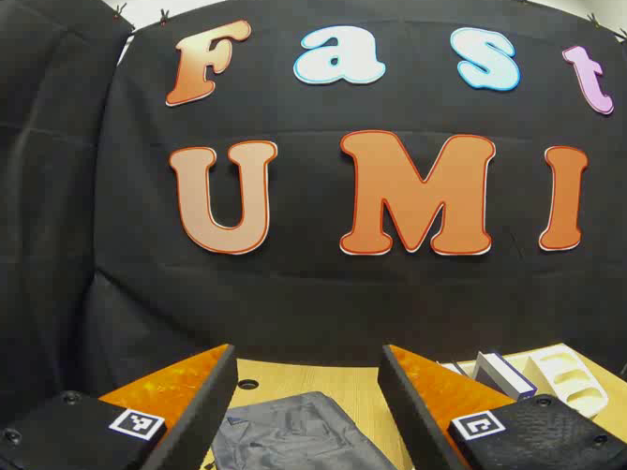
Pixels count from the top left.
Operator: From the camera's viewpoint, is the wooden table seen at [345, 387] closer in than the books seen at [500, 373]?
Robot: No.
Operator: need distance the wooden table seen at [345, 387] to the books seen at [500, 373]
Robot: ~446mm.
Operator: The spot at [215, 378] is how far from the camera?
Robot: ~107mm.
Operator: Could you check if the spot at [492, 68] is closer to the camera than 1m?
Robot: Yes.
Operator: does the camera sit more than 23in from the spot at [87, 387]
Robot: Yes.
